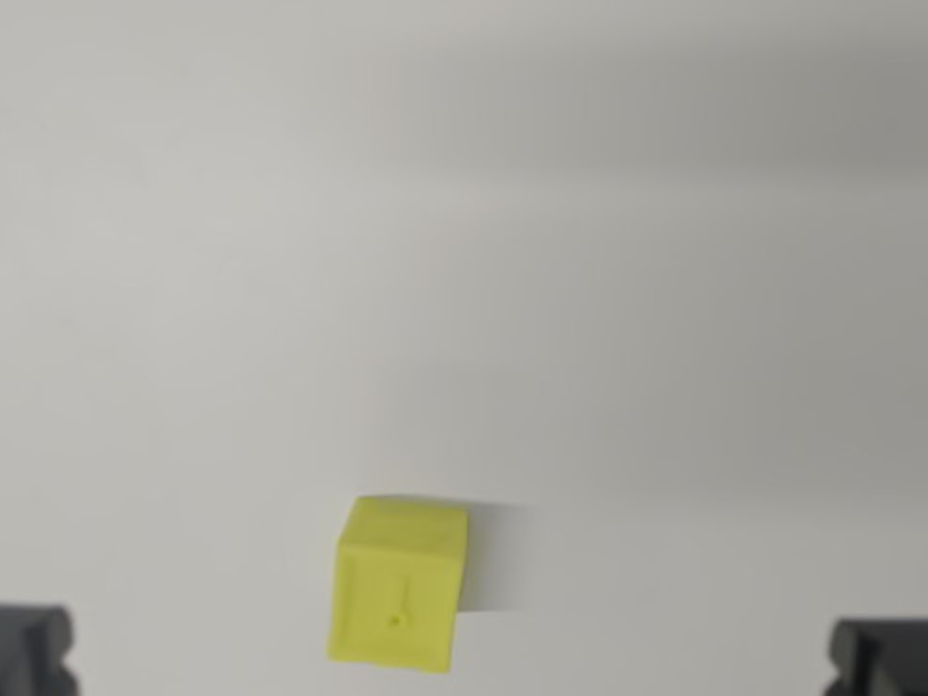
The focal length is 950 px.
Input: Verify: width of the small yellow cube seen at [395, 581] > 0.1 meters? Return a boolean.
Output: false
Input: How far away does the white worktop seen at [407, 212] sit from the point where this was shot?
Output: It's about 16.4 inches away.
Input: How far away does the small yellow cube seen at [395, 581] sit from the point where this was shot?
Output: Its depth is about 16.0 inches.
